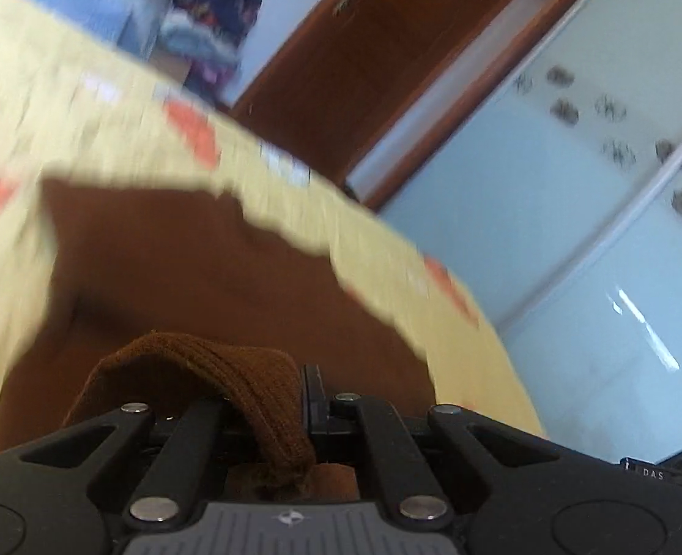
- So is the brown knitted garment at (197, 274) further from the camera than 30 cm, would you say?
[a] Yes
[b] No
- a
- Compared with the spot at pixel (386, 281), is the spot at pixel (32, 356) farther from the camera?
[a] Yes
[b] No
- b
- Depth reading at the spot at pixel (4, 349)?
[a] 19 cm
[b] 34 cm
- a
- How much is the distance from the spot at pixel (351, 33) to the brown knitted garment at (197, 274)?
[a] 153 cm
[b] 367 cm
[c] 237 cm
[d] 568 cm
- c
